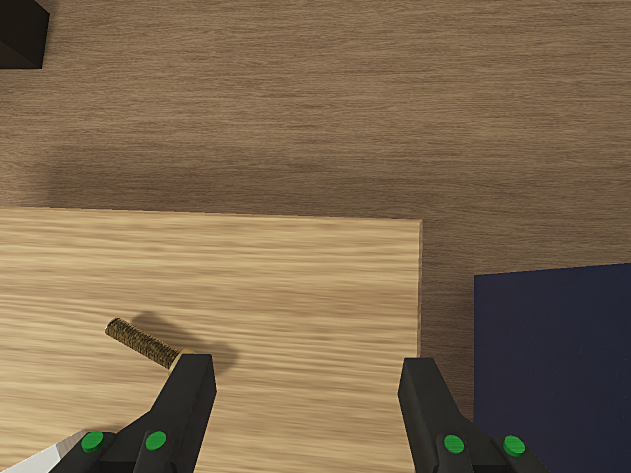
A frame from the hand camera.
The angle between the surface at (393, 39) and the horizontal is 0 deg.
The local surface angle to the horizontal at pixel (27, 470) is 0 deg.
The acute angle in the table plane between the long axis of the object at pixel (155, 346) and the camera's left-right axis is 26 deg.
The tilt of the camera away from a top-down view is 10 deg.
